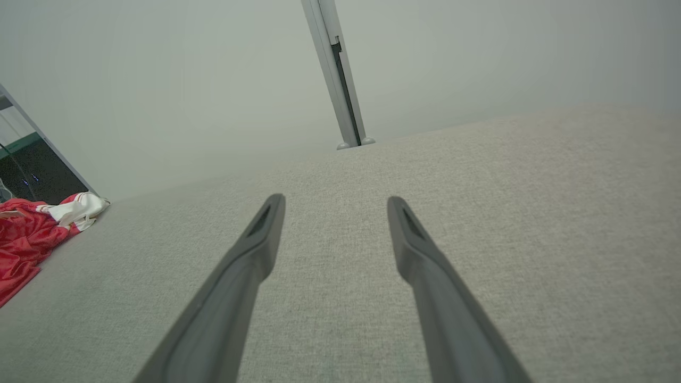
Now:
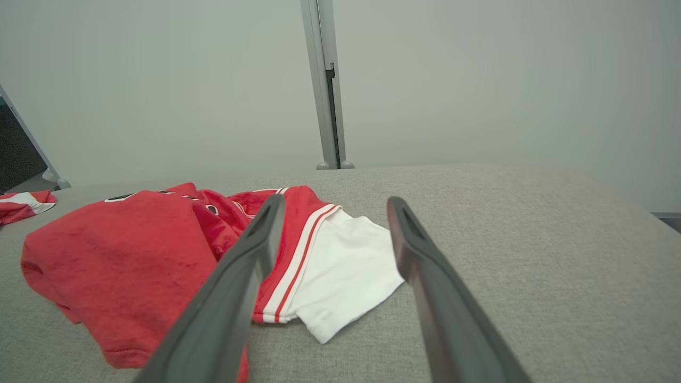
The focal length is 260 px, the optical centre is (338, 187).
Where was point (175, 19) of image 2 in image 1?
[174, 22]
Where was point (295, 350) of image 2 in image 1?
[337, 334]
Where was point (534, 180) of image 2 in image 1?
[579, 123]
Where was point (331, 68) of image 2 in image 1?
[336, 42]
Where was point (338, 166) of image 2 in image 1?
[359, 143]
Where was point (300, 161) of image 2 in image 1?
[319, 145]
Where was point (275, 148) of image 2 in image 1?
[293, 136]
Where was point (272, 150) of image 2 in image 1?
[290, 139]
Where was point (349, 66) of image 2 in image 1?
[355, 36]
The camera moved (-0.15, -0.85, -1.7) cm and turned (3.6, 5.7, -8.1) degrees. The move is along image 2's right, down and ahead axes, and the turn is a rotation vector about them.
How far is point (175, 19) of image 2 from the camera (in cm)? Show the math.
Match in image 1: (174, 22)
Lens distortion: small
With the camera's turn undone = (174, 22) rotated by (-3.6, -5.7, 8.1) degrees = (168, 11)
Disparity in y = 11 - 19 = -8 px, too small to triangulate
Depth by eye: about 60.6 cm
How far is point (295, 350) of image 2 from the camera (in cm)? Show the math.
Match in image 1: (337, 334)
Lens distortion: small
With the camera's turn undone = (337, 334) rotated by (-3.6, -5.7, 8.1) degrees = (288, 354)
Disparity in x = 288 - 295 = -7 px, too small to triangulate
Depth by eye: about 18.7 cm
